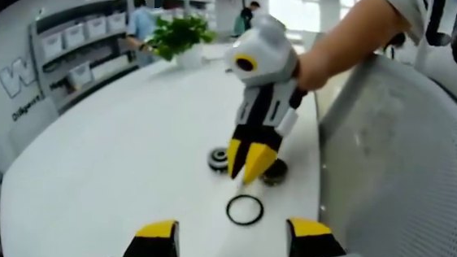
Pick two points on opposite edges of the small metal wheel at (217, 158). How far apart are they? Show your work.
Actual size ≈ 3.7 cm
Endpoints: (217, 148), (217, 172)
Size in pixels = 172 - 148 = 24 px
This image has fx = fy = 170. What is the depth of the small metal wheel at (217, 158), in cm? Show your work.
Distance = focal length * actual size / size in pixels = 170 * 3.7 / 24 = 26.2 cm
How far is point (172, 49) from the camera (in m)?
0.732
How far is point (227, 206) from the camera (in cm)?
20.4
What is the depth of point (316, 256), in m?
0.061
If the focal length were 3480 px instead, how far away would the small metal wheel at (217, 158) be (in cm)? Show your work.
Distance = focal length * actual size / size in pixels = 3480 * 3.7 / 24 = 536.5 cm
